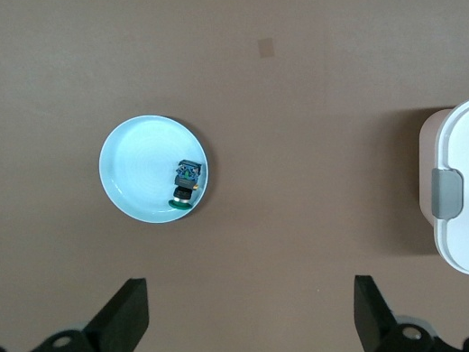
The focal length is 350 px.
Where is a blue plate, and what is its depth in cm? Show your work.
Position in the image: (142, 152)
Edges: (99, 169), (207, 169)
Span in pixels = 207 - 99 = 108 px
Physical span ~ 18.6 cm
Distance = focal length * physical span / span in pixels = 350 * 18.6 / 108 = 60.3 cm
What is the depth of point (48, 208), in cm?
62.4
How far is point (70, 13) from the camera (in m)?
0.566
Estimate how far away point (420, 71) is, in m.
0.564
